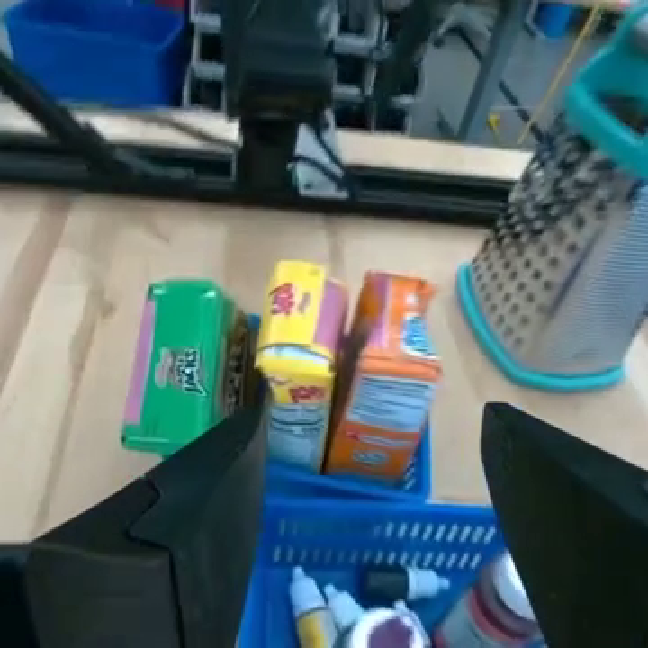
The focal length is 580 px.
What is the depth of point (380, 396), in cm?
27.3
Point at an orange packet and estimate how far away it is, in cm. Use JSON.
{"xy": [391, 371], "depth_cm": 26.5}
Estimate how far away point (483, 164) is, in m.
0.692
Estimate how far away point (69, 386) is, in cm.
38.4
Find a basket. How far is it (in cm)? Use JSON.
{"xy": [326, 537], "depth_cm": 30.4}
